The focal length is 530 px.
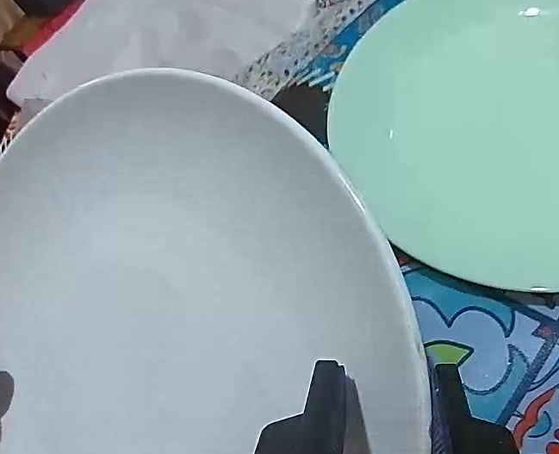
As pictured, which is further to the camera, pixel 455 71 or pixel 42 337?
pixel 455 71

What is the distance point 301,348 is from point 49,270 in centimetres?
10.6

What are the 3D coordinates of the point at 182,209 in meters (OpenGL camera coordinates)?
(-0.030, 0.005, -0.159)

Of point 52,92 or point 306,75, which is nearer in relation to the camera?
point 306,75

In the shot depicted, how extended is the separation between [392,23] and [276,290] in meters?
0.175

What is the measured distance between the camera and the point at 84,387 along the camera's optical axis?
6.91 inches

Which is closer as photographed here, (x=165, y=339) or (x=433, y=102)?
(x=165, y=339)

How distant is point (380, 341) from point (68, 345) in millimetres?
121

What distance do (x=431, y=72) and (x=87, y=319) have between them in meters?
0.188

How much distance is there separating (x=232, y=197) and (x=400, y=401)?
71 mm

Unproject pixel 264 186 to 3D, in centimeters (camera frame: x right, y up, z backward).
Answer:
(-0.4, 1.1, -14.1)

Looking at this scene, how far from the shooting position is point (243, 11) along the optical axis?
55.4cm

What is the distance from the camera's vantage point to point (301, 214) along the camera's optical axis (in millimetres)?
134

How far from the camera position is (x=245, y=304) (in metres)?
0.146

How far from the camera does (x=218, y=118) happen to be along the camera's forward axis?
14.7cm

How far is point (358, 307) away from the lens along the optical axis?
0.121 meters

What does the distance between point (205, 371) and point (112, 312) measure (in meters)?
0.043

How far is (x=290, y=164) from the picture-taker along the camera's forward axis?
5.30 inches

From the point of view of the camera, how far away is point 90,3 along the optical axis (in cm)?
70.6

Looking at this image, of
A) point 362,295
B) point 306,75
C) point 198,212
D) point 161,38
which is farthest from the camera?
point 161,38

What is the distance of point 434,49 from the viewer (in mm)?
247

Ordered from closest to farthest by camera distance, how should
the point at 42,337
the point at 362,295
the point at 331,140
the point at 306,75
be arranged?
the point at 362,295 → the point at 42,337 → the point at 331,140 → the point at 306,75

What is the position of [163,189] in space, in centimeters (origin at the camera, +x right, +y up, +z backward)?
(-3.6, 1.2, -16.2)
